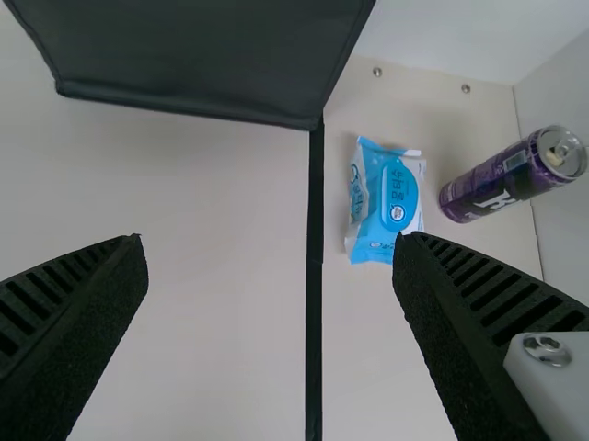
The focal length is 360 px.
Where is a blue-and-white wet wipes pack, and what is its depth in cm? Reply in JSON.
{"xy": [387, 176], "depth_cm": 38.9}
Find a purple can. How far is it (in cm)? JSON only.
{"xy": [545, 161], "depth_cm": 32.3}
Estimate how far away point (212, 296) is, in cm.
37.4
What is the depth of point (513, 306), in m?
0.08
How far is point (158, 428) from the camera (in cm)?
33.2
